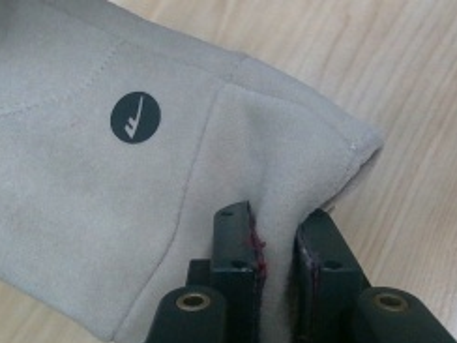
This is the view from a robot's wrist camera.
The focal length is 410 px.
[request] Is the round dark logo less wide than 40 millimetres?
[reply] Yes
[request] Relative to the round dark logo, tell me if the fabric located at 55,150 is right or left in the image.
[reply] Left
